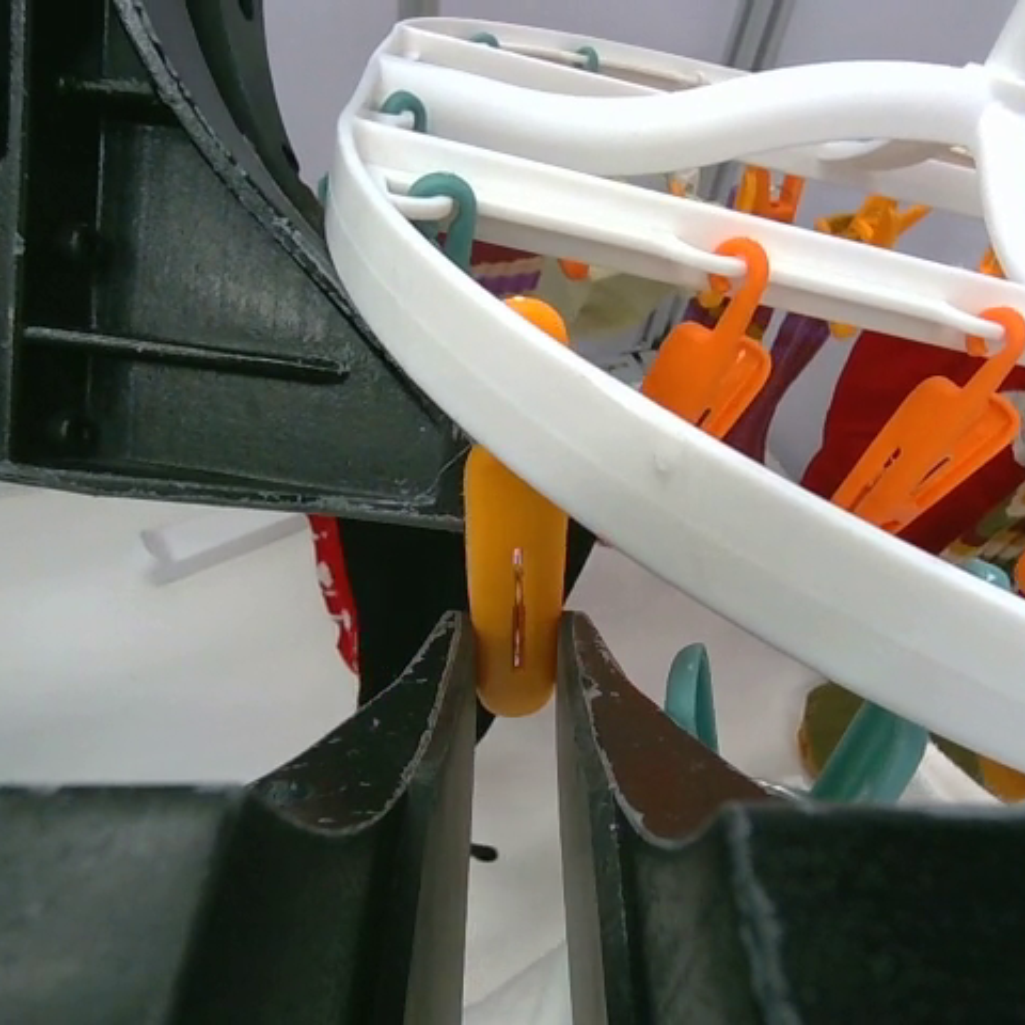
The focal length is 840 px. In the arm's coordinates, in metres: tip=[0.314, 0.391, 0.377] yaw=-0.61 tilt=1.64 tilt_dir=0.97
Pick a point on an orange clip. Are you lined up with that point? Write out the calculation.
Orange clip: pixel (513, 588)
Spot straight below the gripper: (519, 633)
Gap right in the image: about -0.005 m
Gap up in the image: about -0.007 m (as if seen from straight overhead; perspective puts the point's pixel above the landing spot)
Image right, in the arm's axes = (cos(yaw), sin(yaw)) = (cos(-0.61), sin(-0.61)) = (0.820, -0.573)
Image up, in the arm's axes = (-sin(yaw), cos(yaw)) = (0.573, 0.820)
Move = gap right * image right + gap up * image up = -0.005 * (0.820, -0.573) + (-0.007) * (0.573, 0.820) = (-0.008, -0.003) m
Goal = tip + move = (0.314, 0.391) + (-0.008, -0.003) = (0.306, 0.388) m
Length of the move = sqrt((-0.008)^2 + (-0.003)^2) = 0.009 m
Lined up (within 0.02 m)? 0.009 < 0.02, so yes
